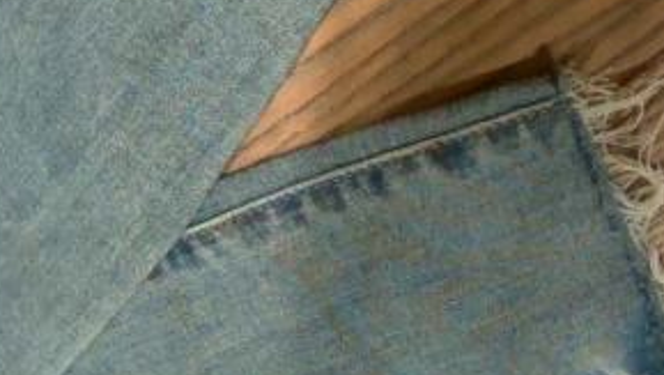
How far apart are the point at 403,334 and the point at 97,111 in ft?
0.361

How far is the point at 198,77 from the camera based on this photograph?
201 mm

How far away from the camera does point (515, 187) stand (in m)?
0.207

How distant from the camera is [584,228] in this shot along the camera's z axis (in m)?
0.209

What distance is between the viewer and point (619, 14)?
0.620ft

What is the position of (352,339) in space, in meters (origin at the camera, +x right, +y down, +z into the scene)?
(0.006, 0.045, 0.226)

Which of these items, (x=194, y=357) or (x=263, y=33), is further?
(x=194, y=357)

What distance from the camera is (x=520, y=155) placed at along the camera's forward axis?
0.203 meters

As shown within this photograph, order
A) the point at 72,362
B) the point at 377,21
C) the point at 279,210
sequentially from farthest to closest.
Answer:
the point at 72,362 > the point at 279,210 > the point at 377,21

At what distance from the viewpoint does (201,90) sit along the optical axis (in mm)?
202

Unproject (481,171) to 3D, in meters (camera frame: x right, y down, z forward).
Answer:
(0.039, -0.005, 0.205)

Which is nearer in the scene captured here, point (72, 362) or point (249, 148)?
point (249, 148)

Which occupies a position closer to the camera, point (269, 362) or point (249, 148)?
point (249, 148)

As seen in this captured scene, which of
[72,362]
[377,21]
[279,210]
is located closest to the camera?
[377,21]

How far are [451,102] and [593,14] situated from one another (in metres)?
0.040

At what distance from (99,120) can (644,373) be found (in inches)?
6.70

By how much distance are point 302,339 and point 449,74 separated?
0.295 feet

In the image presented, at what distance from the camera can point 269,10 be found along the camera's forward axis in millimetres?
193

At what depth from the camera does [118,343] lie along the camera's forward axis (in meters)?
0.233

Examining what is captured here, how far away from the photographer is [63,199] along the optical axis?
21.6cm

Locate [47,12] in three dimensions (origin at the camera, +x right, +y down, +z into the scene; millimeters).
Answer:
(-78, -48, 196)

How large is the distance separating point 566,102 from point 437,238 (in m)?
0.050

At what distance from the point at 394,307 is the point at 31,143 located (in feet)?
0.382
